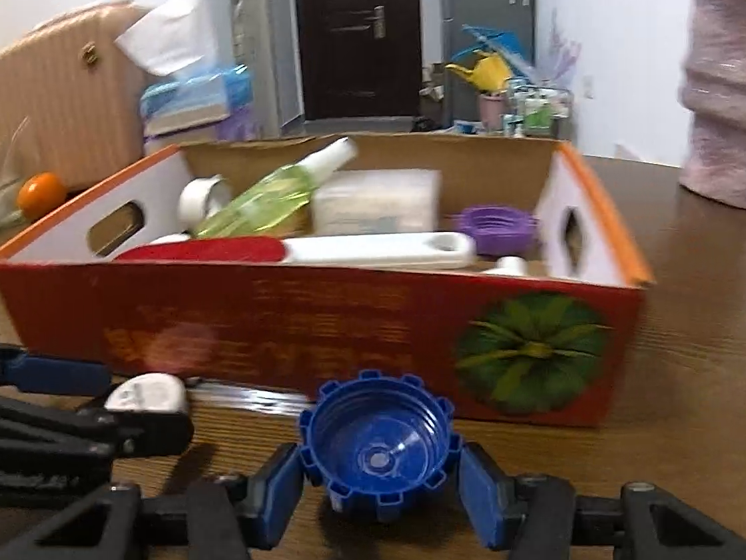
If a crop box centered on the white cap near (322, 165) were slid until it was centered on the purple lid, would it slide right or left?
Right.

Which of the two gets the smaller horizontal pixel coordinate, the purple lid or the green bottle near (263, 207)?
The green bottle.

